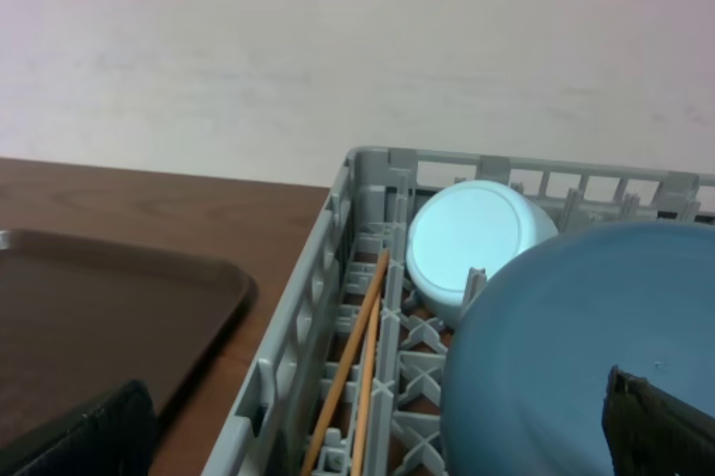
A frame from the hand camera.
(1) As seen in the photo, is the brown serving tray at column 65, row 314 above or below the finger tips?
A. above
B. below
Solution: A.
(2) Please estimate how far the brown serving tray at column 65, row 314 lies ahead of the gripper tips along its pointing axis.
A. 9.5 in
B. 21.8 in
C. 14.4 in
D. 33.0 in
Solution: A.
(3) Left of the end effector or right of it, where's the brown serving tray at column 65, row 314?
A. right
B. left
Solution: B.
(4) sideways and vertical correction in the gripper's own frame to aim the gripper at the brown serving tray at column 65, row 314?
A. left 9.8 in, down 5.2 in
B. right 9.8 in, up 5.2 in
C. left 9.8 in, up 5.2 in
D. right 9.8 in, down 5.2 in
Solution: A.
